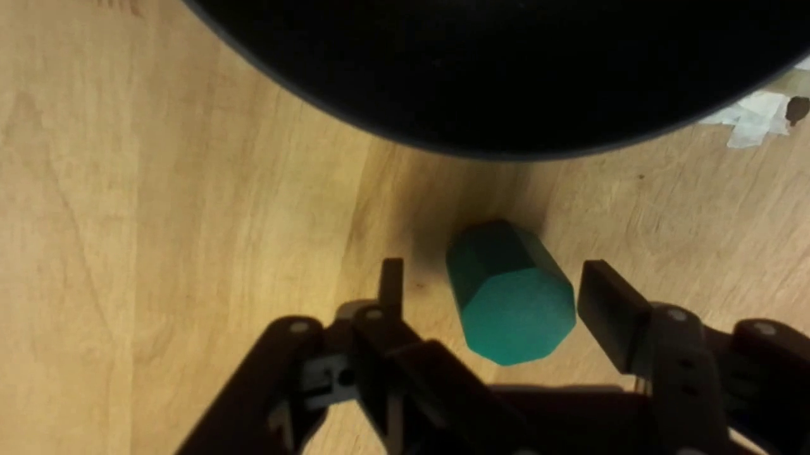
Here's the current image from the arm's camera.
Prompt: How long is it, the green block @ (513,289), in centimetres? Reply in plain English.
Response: Measured along its longest side, the green block @ (513,289) is about 5.1 cm.

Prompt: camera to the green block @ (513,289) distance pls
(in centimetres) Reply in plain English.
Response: The distance from the camera to the green block @ (513,289) is 14.6 cm.

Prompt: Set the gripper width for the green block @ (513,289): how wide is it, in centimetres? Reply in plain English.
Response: The green block @ (513,289) measures 3.6 cm across.

